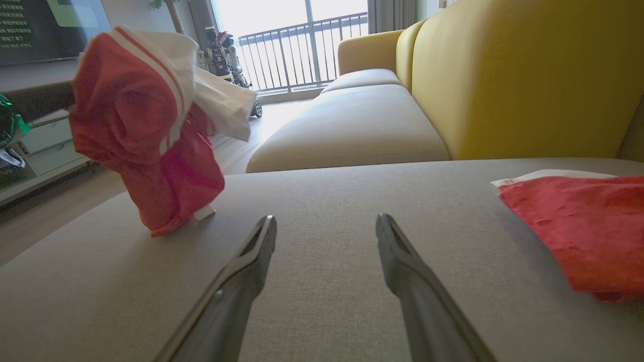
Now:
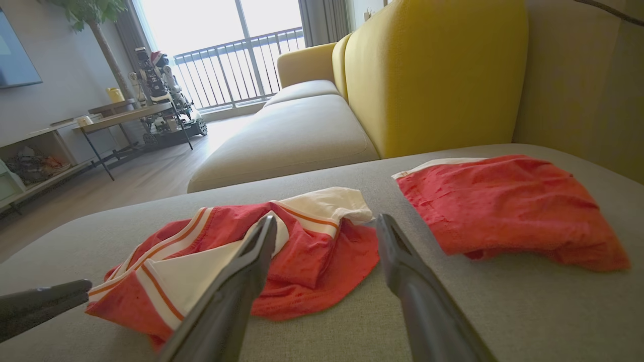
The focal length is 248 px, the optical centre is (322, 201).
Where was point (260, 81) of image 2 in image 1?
[318, 66]
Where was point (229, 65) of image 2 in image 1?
[289, 48]
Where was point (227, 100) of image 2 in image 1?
[284, 84]
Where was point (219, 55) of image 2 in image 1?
[281, 38]
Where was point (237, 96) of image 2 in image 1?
[294, 81]
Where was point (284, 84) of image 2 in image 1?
[342, 71]
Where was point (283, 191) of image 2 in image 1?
[352, 183]
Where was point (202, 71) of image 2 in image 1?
[262, 53]
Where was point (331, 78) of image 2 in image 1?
[392, 67]
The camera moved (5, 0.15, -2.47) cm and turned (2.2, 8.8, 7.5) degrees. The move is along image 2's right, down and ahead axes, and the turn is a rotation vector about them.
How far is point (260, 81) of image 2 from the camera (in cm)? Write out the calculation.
Match in image 1: (318, 66)
Lens distortion: small
Corrected for the turn = (318, 66) rotated by (-2.2, -8.8, -7.5) degrees = (263, 80)
Parallax in x = 263 - 260 = 3 px, too small to triangulate
Depth ~ 381.8 cm
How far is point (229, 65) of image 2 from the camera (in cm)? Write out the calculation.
Match in image 1: (289, 48)
Lens distortion: small
Corrected for the turn = (289, 48) rotated by (-2.2, -8.8, -7.5) degrees = (231, 63)
Parallax in x = 231 - 229 = 2 px, too small to triangulate
Depth ~ 371.6 cm
